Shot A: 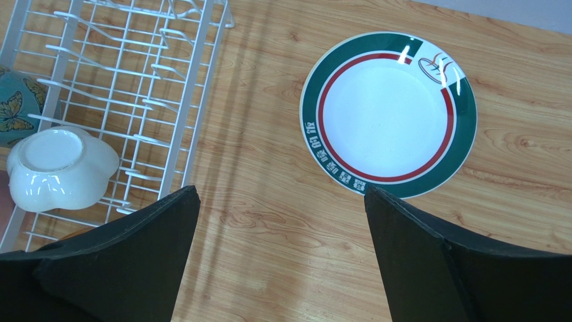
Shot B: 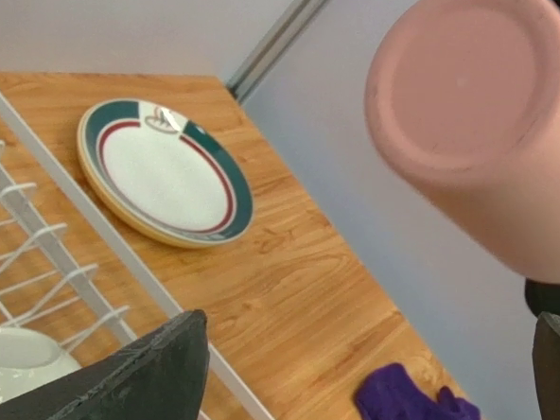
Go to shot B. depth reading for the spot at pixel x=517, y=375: 86.3 centimetres
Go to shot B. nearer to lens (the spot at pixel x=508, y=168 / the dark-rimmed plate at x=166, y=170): the spot at pixel x=508, y=168
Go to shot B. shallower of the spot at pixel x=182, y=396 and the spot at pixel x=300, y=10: the spot at pixel x=182, y=396
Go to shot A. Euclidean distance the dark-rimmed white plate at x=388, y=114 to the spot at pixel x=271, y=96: 14.9 centimetres
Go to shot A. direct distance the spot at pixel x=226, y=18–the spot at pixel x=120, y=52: 15.0 centimetres
